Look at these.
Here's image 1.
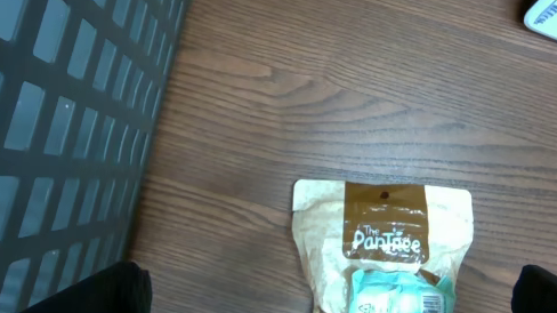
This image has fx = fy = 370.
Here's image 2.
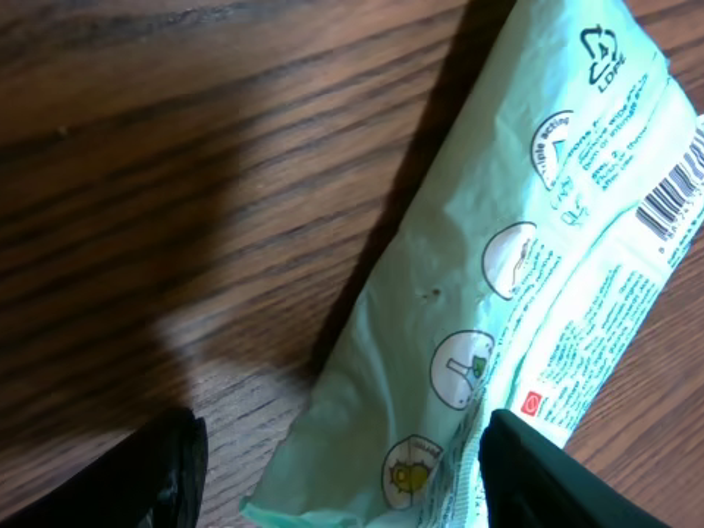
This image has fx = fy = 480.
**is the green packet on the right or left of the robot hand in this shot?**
right

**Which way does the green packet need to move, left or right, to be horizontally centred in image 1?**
left

